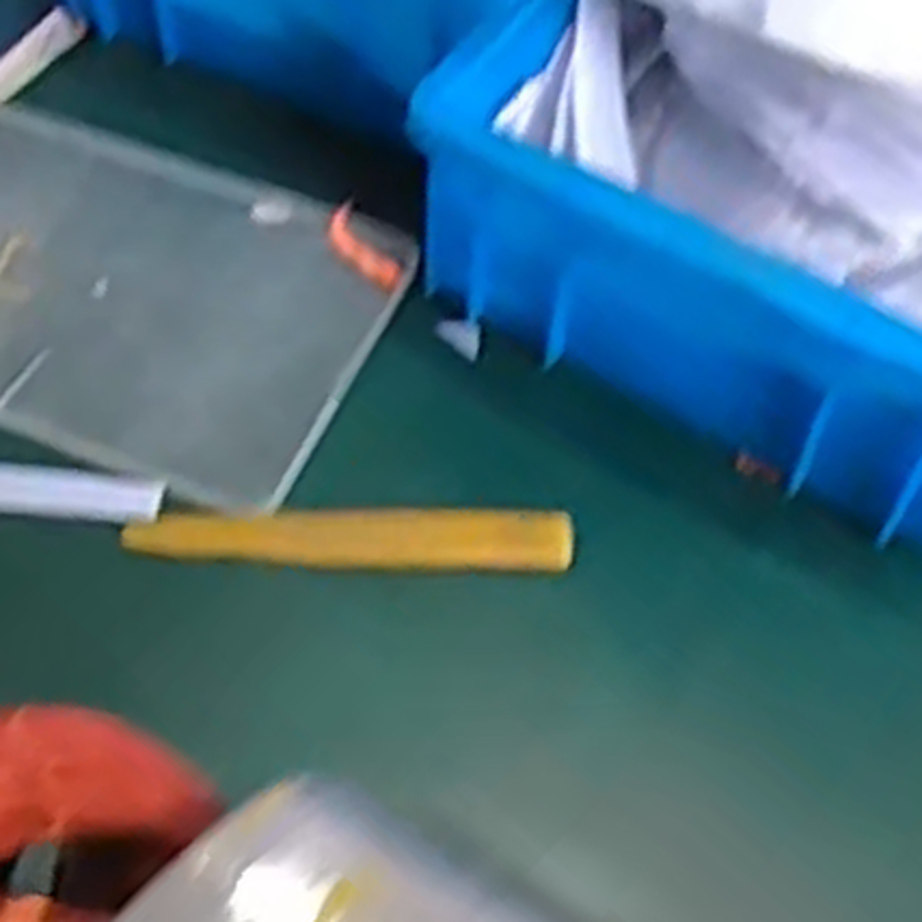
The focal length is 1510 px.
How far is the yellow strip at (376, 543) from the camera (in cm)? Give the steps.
Opposite edges: (118, 543), (576, 543)
Real size: about 13.4 cm
Apparent size = 576 - 118 = 458 px
Depth = focal length * real size / apparent size = 1510 * 13.4 / 458 = 44.2 cm
